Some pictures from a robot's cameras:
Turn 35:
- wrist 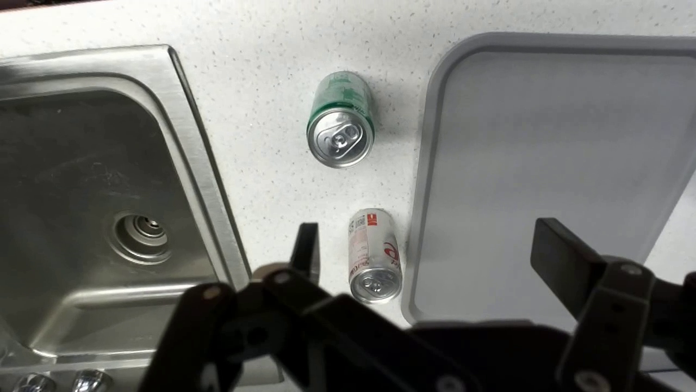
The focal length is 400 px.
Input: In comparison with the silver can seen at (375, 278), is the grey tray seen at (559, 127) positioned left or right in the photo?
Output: Right.
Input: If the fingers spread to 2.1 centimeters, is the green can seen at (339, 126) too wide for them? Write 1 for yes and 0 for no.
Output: 1
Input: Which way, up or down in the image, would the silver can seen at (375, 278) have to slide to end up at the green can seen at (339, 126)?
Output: Up.
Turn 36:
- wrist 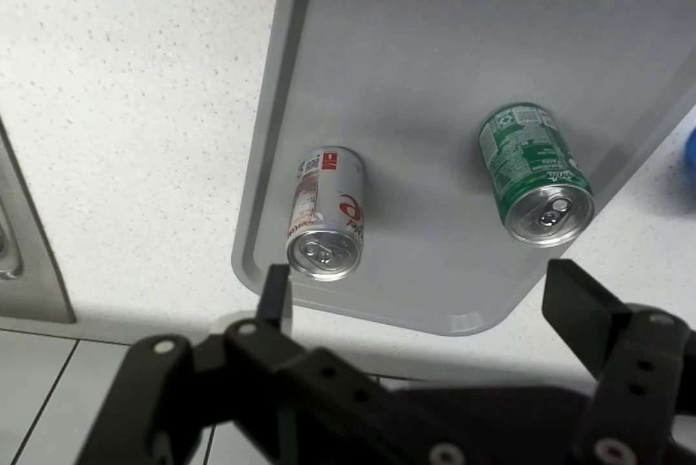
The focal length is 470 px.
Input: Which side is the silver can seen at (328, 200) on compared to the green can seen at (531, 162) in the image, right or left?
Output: Left.
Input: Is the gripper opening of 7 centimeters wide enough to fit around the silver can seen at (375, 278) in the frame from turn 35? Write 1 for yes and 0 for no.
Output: 1
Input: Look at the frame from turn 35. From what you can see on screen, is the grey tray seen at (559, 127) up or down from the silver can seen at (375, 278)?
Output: Up.
